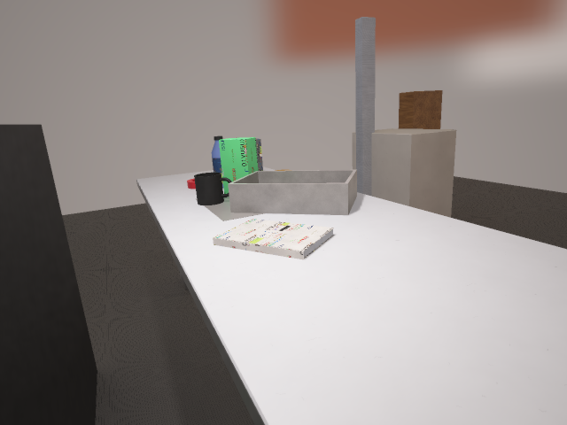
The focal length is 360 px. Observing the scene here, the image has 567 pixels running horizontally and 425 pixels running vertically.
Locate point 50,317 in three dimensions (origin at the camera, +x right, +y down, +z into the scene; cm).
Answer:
(-64.7, 29.1, 100.9)

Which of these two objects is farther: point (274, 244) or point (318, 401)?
point (274, 244)

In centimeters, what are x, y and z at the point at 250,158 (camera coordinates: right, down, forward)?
(-10.0, -16.3, 109.1)

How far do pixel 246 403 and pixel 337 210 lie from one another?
56.8 cm

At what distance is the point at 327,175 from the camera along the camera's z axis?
1033mm

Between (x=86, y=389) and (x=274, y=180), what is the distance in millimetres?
1063

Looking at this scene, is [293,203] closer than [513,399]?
No

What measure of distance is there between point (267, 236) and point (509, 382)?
0.445 metres

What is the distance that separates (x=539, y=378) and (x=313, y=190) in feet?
1.944

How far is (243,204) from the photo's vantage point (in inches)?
36.23

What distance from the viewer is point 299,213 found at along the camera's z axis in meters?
0.883

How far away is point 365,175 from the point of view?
2198 mm

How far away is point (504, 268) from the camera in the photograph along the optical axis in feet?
1.748

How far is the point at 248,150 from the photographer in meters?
1.079

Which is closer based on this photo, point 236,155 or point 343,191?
point 343,191

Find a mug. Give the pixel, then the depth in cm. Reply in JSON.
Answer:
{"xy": [210, 189], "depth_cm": 101.6}

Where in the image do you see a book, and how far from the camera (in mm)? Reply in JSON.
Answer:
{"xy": [275, 238], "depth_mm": 675}

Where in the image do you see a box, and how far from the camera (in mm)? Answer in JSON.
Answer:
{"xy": [237, 158], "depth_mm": 1088}

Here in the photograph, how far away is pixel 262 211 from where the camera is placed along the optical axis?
2.983ft

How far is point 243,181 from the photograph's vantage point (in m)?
0.987
